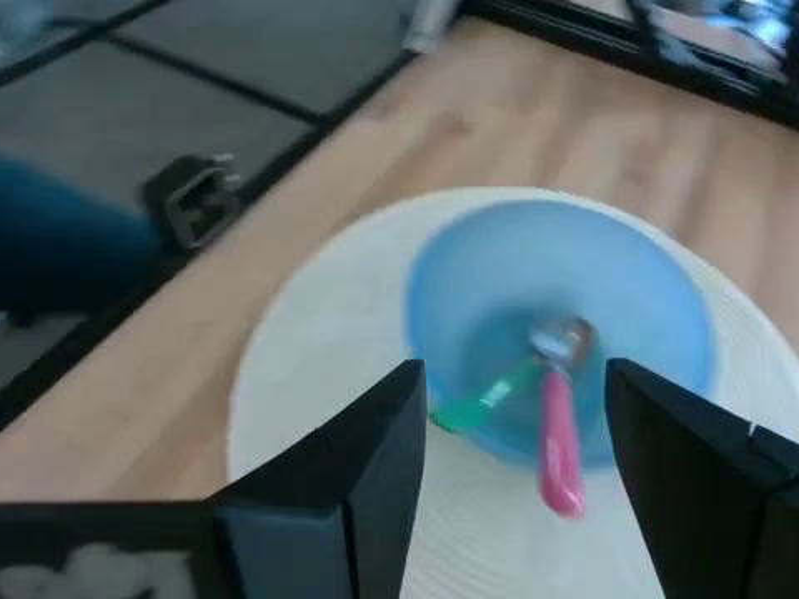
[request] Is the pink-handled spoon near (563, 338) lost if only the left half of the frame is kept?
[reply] yes
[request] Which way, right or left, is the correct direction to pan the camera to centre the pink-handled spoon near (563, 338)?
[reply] right
